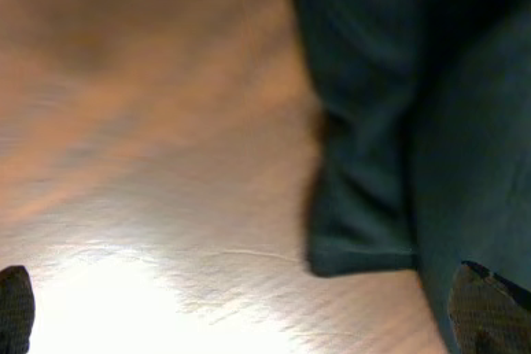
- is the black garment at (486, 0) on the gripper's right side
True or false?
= True
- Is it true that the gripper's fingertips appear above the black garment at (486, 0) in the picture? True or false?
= False
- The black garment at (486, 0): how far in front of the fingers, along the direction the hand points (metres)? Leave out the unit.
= 0.126
